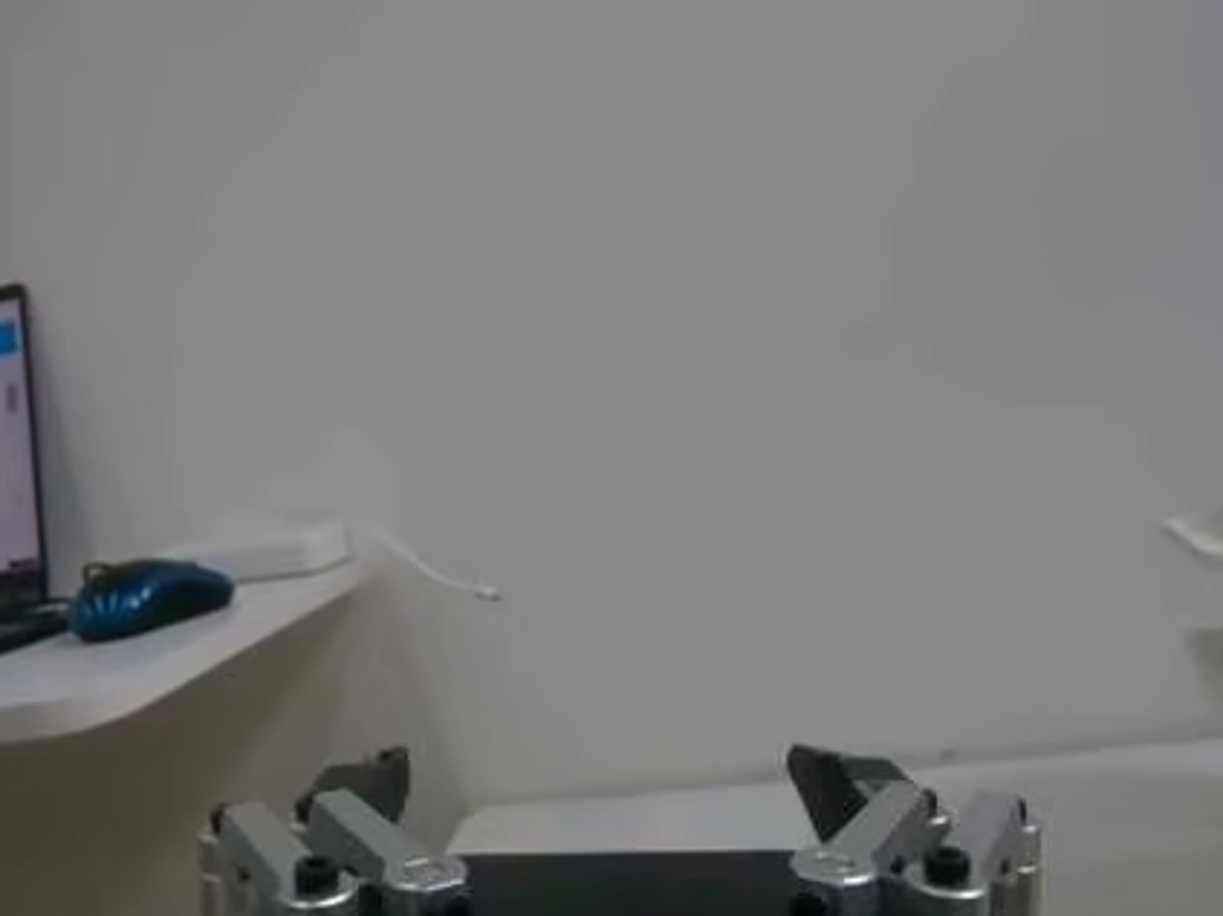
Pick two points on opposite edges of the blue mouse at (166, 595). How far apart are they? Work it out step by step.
Actual size ≈ 8.2 cm
Endpoints: (70, 605), (231, 590)
Apparent size = √((231 − 70)² + (605 − 590)²) = 162 px
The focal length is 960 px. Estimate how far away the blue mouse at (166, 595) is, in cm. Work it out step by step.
Distance from the camera = focal length × actual size ÷ apparent size = 960 × 8.2 ÷ 162 = 48.6 cm
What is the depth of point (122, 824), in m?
0.764
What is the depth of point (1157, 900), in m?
0.475
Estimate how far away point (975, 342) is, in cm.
63.2
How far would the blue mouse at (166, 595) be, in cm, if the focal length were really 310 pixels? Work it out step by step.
Distance from the camera = focal length × actual size ÷ apparent size = 310 × 8.2 ÷ 162 = 15.7 cm
